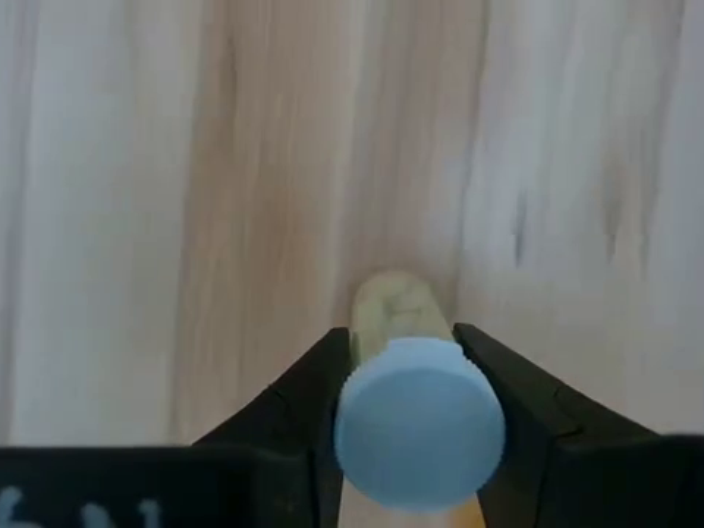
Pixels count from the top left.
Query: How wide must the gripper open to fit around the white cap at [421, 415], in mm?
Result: 27 mm
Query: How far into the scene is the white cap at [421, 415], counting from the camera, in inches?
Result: 3.0 in
